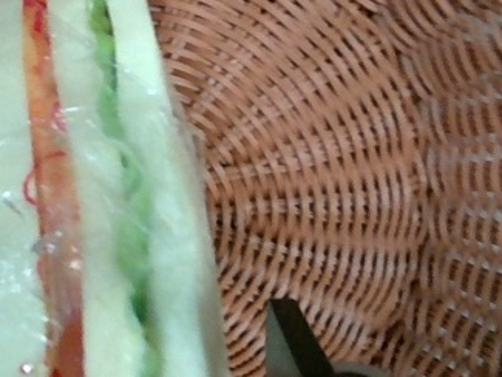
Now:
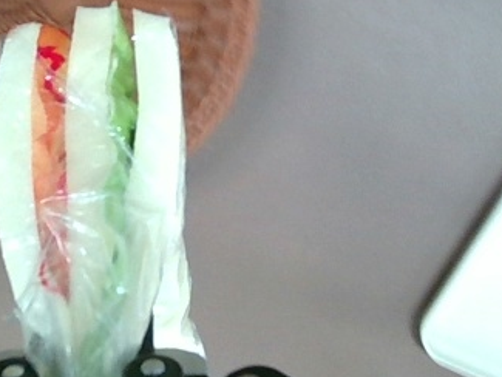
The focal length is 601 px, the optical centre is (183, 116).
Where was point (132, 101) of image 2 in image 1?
moved
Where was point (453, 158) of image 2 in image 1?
out of view
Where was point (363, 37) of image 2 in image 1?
out of view
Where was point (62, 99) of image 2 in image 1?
moved
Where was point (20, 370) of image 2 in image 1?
on the gripper
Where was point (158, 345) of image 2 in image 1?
on the gripper
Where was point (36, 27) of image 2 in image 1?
moved
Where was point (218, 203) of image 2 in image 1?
out of view
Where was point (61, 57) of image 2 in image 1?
moved
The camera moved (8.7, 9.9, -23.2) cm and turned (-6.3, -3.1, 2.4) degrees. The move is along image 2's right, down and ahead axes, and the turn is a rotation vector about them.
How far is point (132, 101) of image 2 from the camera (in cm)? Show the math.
In image 1: it moved, so can't triangulate
Estimated depth ~ 15.5 cm
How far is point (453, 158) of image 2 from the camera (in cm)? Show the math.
In image 1: out of view, so can't triangulate
Estimated depth ~ 48.3 cm
